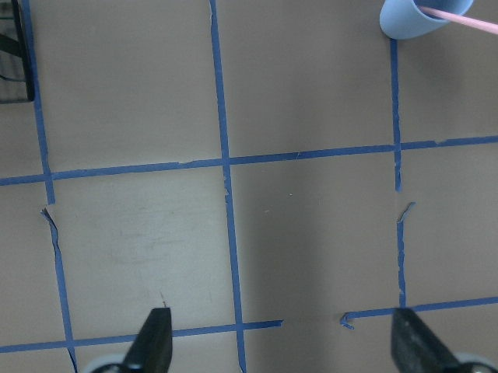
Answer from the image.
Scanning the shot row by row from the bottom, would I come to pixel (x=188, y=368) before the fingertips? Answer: Yes.
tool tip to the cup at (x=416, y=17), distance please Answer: About 0.382 m straight-line.
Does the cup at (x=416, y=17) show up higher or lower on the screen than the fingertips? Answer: In the camera image, the cup at (x=416, y=17) appears higher than the fingertips.
